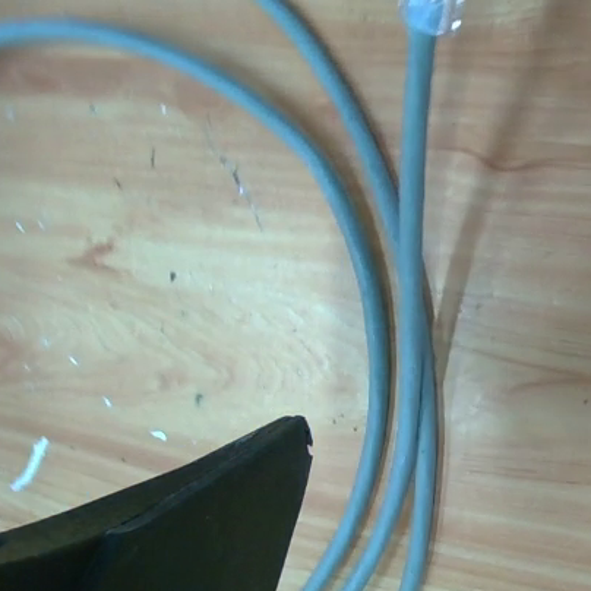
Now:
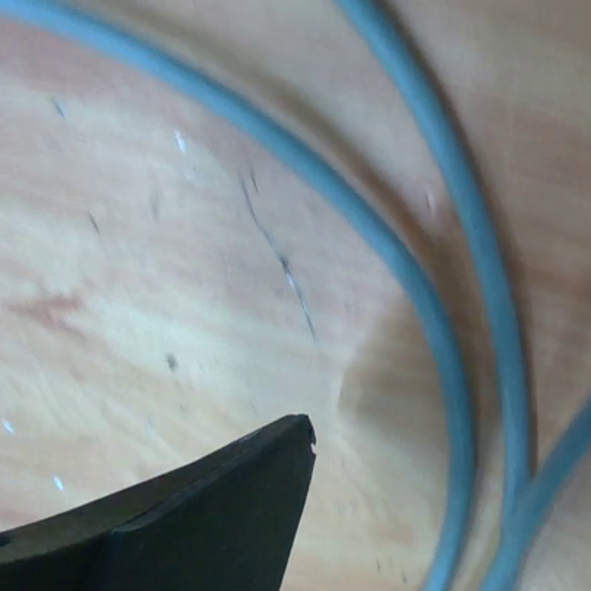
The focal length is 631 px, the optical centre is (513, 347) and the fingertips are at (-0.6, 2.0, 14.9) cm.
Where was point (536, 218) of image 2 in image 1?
[387, 97]
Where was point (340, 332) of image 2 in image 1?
[277, 220]
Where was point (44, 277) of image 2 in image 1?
[91, 232]
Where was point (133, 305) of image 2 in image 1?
[145, 237]
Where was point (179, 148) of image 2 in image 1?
[163, 114]
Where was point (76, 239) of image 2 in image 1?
[108, 198]
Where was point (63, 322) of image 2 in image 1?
[103, 264]
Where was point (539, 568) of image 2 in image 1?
[454, 394]
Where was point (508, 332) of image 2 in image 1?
[385, 186]
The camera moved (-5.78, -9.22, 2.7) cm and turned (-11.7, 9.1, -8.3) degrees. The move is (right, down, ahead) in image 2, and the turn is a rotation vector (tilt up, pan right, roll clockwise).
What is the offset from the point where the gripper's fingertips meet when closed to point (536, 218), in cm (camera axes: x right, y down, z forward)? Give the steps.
In image 1: (387, 97)
Lens distortion: small
Without the rotation = (387, 97) rotated by (11.7, -9.1, 8.3) degrees = (311, -111)
Shift in y = -111 - 218 = -329 px
Pixels from centre = -111 - 347 = -458 px
Depth = (focal length * move down - pixels from centre * move ahead) / shift = (631 * (-9.22) - (-458) * 2.7) / (-329) = (-5817.82 - (-1236.6)) / (-329) = -4581.22 / (-329) = 13.9 cm
Right of the camera = (x - centre x) * depth / focal length = (536 - 513) * 13.9 / 631 = 0.5 cm
Down from the camera = (y - centre y) * depth / focal length = (218 - 347) * 13.9 / 631 = -2.8 cm
Offset = (right, down, depth) - fingertips = (0.5, -2.8, 13.9) - (-0.6, 2.0, 14.9) = (1.1, -4.8, -1.0) cm
Between the fingers? no
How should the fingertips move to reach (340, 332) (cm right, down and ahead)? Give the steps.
In image 1: (277, 220)
Lens distortion: small
Without the rotation = (277, 220) rotated by (11.7, -9.1, 8.3) degrees = (166, 15)
Shift in y = 15 - 332 = -317 px
Pixels from centre = 15 - 347 = -332 px
Depth = (focal length * move down - pixels from centre * move ahead) / shift = (631 * (-9.22) - (-332) * 2.7) / (-317) = (-5817.82 - (-896.4)) / (-317) = -4921.42 / (-317) = 15.5 cm
Right of the camera = (x - centre x) * depth / focal length = (340 - 513) * 15.5 / 631 = -4.2 cm
Down from the camera = (y - centre y) * depth / focal length = (332 - 347) * 15.5 / 631 = -0.4 cm
Offset = (right, down, depth) - fingertips = (-4.2, -0.4, 15.5) - (-0.6, 2.0, 14.9) = (-3.6, -2.4, 0.6) cm
Between the fingers? no
